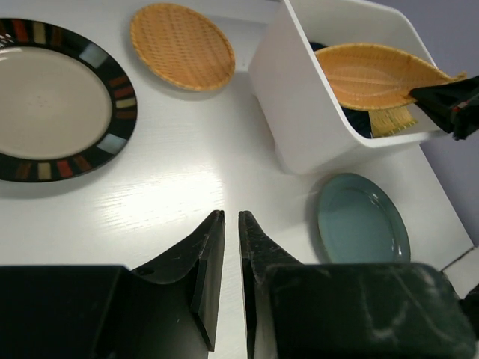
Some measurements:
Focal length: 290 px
Query: How much farther forward along the gripper's pointing direction is the woven orange leaf-shaped dish at (371, 76) than the fingertips? Reply in plain English.
Result: Looking down the gripper's axis, the fingertips are behind the woven orange leaf-shaped dish at (371, 76) by 35.7 cm.
Query: How much farther forward along the gripper's pointing direction is the round woven tan plate at (182, 46) than the fingertips? Reply in plain English.
Result: Looking down the gripper's axis, the fingertips are behind the round woven tan plate at (182, 46) by 40.8 cm.
Query: How much farther forward along the gripper's pointing direction is the white plastic bin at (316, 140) than the fingertips? Reply in plain English.
Result: Looking down the gripper's axis, the fingertips are behind the white plastic bin by 21.6 cm.
Query: How much farther forward along the gripper's pointing direction is the teal plate at (360, 222) than the fingertips? Reply in plain English.
Result: Looking down the gripper's axis, the fingertips are behind the teal plate at (360, 222) by 19.6 cm.
Query: is the round woven tan plate at (182, 46) on the gripper's right side
Result: Nope.
Query: Identify whether the teal plate at (360, 222) is left or right of the gripper in the image. Reply in plain English.
Result: The lateral correction needed for the teal plate at (360, 222) is to the right.
